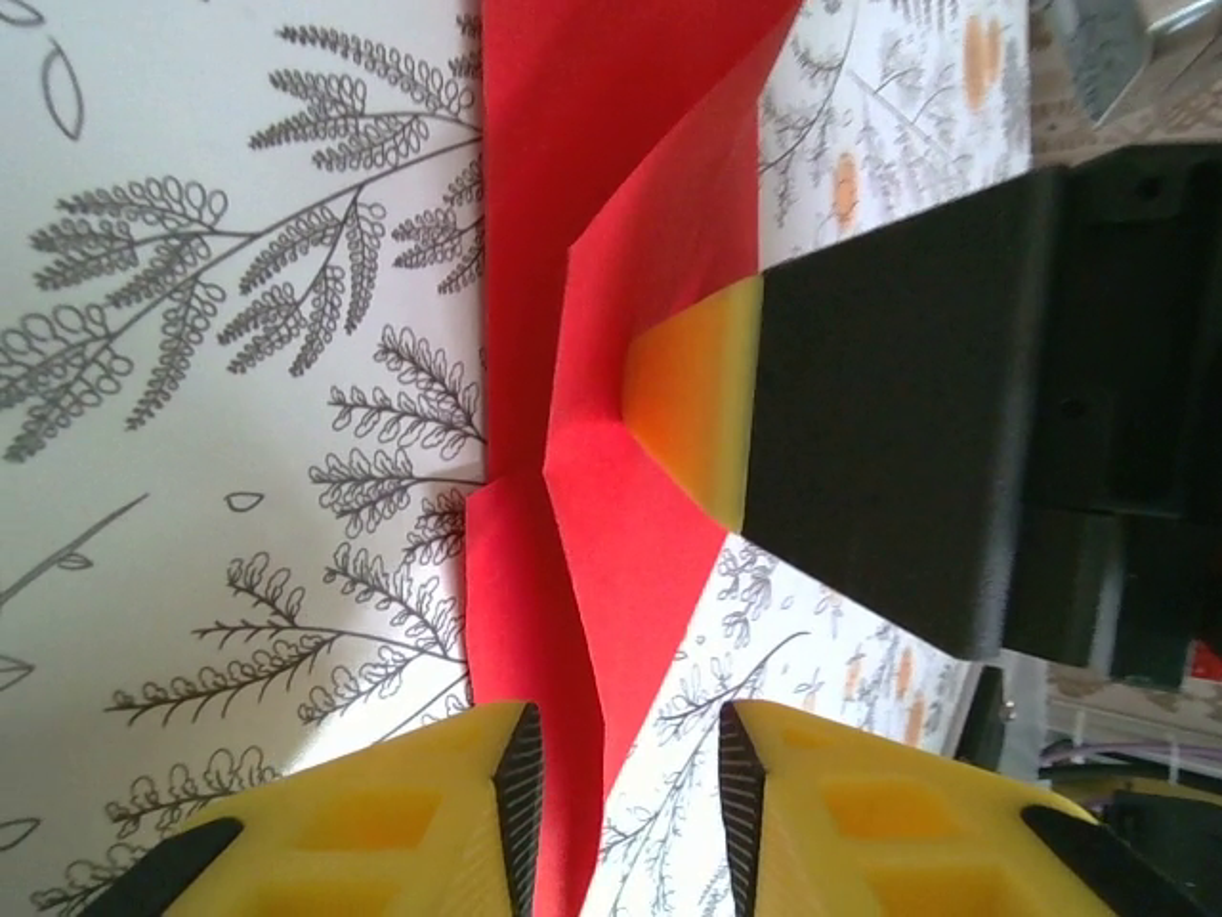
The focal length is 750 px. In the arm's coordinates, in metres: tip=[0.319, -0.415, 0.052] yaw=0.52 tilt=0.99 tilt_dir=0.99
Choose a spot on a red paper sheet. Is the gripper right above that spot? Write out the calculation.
Red paper sheet: at (617, 104)
Spot straight below the gripper: (455, 677)
Gap right in the image ≈ 0.033 m
Gap up in the image ≈ 0.094 m
Image right, in the arm's axes = (cos(yaw), sin(yaw)) = (cos(0.52), sin(0.52)) = (0.868, 0.497)
Image up, in the arm's axes = (-sin(yaw), cos(yaw)) = (-0.497, 0.868)
Move = gap right · image right + gap up · image up = 0.033 · (0.868, 0.497) + 0.094 · (-0.497, 0.868) = (-0.018, 0.098) m
Goal = tip + move = (0.319, -0.415) + (-0.018, 0.098) = (0.301, -0.317) m
Distance to move = √((-0.018)² + 0.098²) = 0.100 m
Lined up (within 0.02 m)? 0.100 ≥ 0.02, so no
